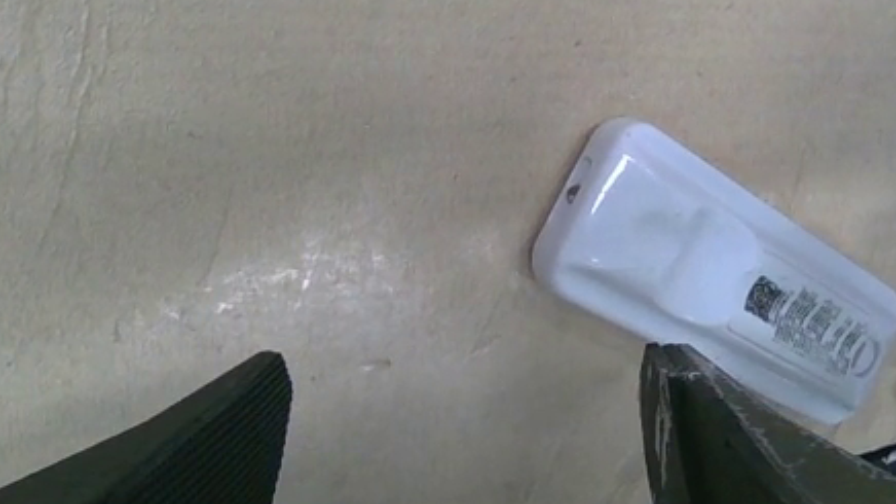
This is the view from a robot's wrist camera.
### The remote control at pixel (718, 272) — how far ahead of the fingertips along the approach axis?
about 62 mm

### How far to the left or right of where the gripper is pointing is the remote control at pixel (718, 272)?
right by 59 mm

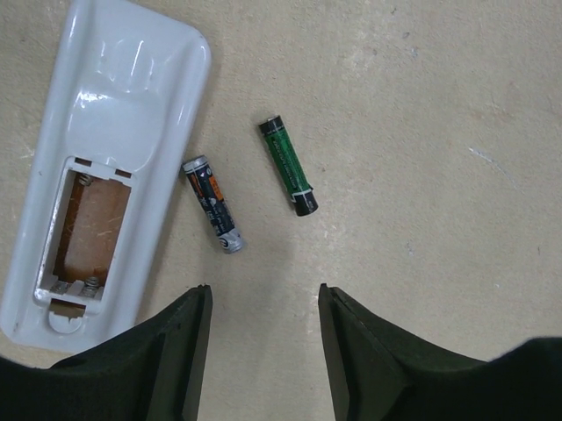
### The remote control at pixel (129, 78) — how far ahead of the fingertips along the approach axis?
about 37 mm

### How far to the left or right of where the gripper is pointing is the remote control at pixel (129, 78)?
left by 45 mm

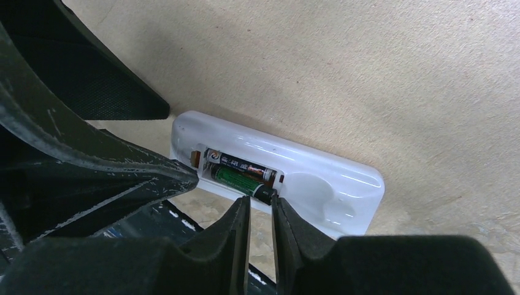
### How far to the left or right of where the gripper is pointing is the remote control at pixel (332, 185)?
right by 39 mm

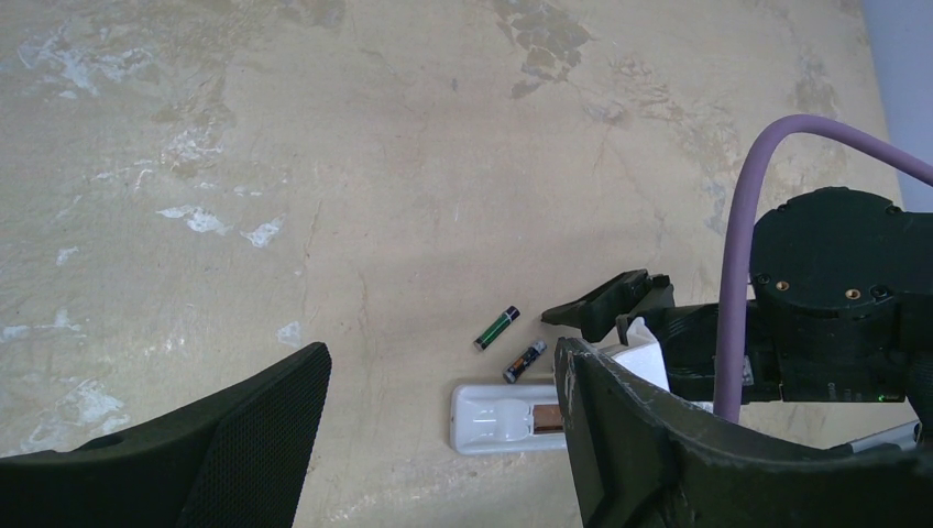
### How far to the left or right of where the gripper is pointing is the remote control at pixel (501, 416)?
right by 28 mm

